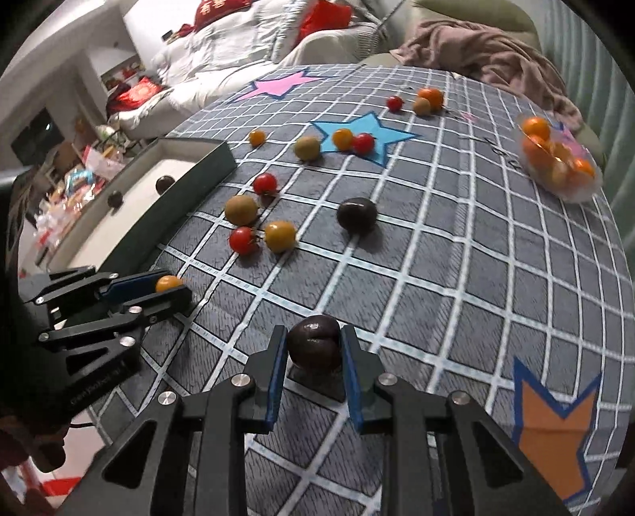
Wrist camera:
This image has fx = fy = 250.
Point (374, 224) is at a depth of 0.160 metres.
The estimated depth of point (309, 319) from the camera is 0.114 metres.
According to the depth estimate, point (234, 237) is 0.170 metres from the camera.
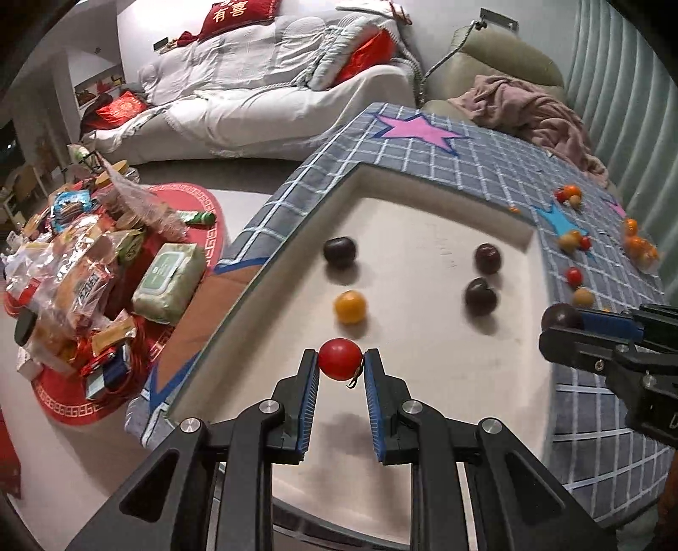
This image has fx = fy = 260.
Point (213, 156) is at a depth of 1.184 metres.
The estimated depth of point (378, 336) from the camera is 0.174 metres.
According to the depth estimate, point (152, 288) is 0.355 metres from the camera.
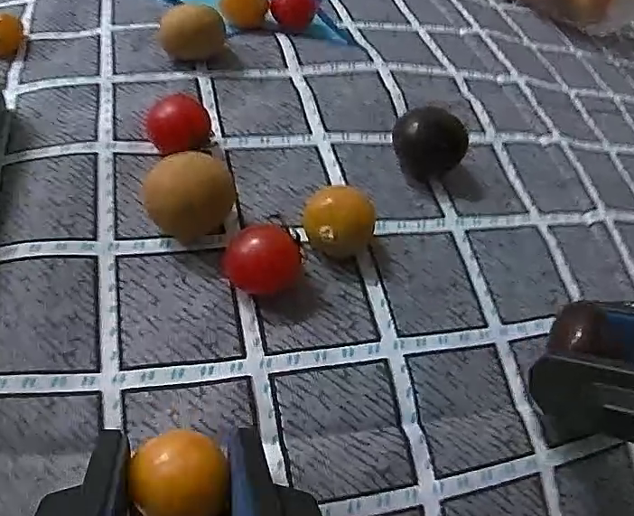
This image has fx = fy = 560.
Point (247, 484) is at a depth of 0.096 metres.
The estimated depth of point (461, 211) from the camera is 0.198 metres.
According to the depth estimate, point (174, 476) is 0.102 metres from the camera.
